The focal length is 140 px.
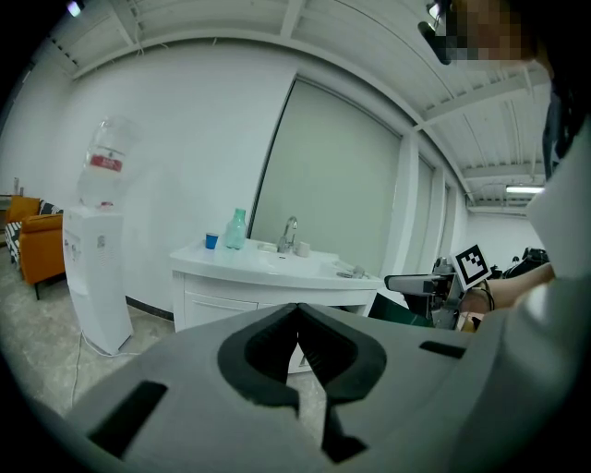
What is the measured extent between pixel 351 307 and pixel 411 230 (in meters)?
1.42

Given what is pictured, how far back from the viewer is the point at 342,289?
0.62 m

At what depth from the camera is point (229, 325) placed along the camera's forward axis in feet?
0.22

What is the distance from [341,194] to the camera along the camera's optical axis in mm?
1263

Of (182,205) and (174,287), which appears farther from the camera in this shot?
(182,205)

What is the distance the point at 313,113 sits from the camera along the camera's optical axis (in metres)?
1.11

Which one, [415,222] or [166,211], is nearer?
[166,211]

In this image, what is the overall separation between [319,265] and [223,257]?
564 mm

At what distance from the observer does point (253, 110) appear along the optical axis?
33.02 inches

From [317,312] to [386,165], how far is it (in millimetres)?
1934

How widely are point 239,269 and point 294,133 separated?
1.22 metres

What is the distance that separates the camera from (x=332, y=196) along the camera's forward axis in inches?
48.79

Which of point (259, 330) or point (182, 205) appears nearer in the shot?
point (259, 330)

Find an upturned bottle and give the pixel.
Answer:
(104, 165)

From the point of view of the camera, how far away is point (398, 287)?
0.20 meters

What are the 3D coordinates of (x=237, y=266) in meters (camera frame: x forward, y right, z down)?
(0.493, -0.216, 0.117)

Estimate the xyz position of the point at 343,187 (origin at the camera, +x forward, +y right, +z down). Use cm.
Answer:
(126.4, 46.5, -46.5)

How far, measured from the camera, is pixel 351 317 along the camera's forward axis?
8.0 cm
